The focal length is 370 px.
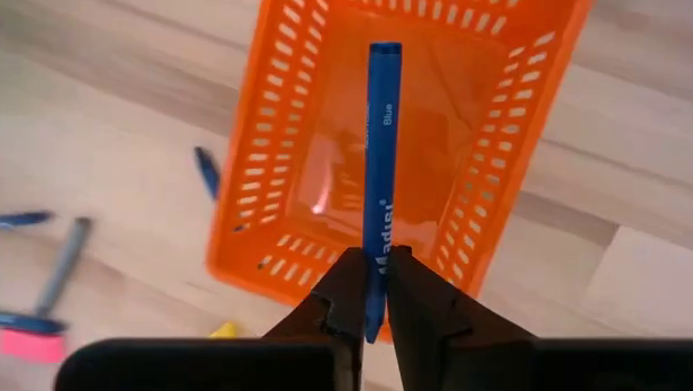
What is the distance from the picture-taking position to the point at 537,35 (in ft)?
0.473

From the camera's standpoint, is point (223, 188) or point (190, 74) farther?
point (190, 74)

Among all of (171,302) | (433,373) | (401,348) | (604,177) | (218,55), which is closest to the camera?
(433,373)

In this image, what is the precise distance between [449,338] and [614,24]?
18.4 cm

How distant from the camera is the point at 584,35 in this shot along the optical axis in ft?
0.564

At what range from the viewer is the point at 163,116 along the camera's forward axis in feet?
0.712

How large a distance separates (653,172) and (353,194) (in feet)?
0.480

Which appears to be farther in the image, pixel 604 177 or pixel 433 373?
pixel 604 177

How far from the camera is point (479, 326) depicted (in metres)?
0.062

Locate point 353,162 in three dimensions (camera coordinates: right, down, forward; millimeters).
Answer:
(4, -18, 197)

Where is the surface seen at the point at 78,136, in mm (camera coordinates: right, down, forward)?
(-171, -37, 229)

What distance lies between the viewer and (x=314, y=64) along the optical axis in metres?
0.184

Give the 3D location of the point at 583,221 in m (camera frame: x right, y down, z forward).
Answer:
(0.120, 0.013, 0.184)

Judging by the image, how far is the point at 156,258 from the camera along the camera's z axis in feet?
0.761

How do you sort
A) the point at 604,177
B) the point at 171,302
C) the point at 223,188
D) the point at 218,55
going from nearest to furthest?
the point at 223,188, the point at 604,177, the point at 218,55, the point at 171,302

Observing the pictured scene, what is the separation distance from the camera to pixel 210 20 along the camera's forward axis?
0.667 feet

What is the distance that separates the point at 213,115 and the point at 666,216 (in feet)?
0.796

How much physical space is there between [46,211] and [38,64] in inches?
3.72

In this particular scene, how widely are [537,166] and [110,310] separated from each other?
0.920 feet

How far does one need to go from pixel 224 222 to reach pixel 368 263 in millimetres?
85

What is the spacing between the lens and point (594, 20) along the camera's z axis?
17.0 centimetres

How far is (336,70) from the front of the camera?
0.626 feet
